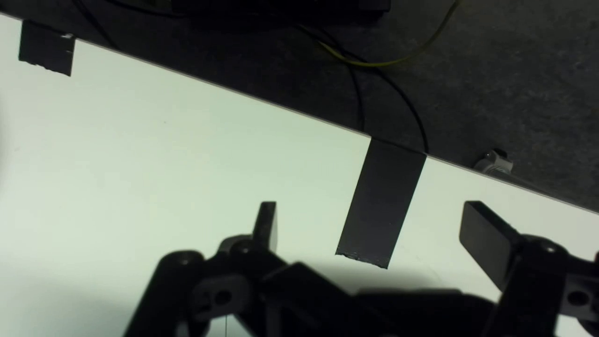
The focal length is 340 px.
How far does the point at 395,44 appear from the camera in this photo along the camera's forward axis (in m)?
0.98

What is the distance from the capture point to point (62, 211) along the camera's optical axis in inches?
13.36

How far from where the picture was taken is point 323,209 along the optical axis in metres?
0.31

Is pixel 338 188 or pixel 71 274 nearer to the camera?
pixel 338 188

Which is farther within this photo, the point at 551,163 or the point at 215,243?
the point at 551,163

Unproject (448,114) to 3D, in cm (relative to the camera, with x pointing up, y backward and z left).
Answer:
(16.1, -100.4, -42.9)

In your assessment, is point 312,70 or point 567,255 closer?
point 567,255

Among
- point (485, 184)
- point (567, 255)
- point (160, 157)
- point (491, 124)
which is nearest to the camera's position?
point (567, 255)

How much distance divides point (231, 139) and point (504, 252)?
0.770 feet

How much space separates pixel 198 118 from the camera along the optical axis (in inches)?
12.06

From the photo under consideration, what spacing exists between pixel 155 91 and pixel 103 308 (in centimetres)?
23.5

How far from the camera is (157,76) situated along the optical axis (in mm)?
302

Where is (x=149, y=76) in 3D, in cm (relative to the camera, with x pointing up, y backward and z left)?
(8.3, -30.2, 13.3)

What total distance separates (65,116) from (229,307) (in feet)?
0.97

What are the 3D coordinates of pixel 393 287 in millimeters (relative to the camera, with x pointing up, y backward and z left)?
(-111, -324, -87)

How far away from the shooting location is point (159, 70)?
30.1 centimetres

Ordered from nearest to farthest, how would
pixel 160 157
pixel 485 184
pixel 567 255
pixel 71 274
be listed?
pixel 567 255, pixel 485 184, pixel 160 157, pixel 71 274

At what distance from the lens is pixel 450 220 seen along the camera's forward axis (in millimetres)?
305

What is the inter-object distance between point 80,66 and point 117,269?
0.20 meters

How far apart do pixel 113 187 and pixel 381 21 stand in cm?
87.8

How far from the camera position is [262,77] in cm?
103.5

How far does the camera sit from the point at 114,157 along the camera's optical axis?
32.2cm

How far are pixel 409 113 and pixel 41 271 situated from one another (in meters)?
0.92
